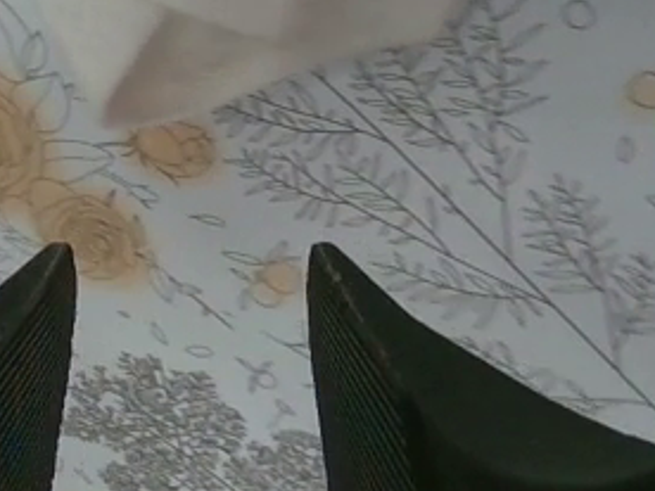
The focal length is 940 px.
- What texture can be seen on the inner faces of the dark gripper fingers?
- They are covered in fine parallel ridges.
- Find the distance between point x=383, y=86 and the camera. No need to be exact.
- About 21 cm.
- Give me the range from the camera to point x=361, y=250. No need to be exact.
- About 23 cm.
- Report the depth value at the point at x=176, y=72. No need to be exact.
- About 21 cm.
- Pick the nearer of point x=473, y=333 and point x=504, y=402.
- Point x=504, y=402.
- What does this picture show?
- Two dark gripper fingers reach over a pale surface printed with flowers and leaves, with a piece of light-coloured cloth at the top.
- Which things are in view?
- Gripper fingers, light cloth, floral-printed surface
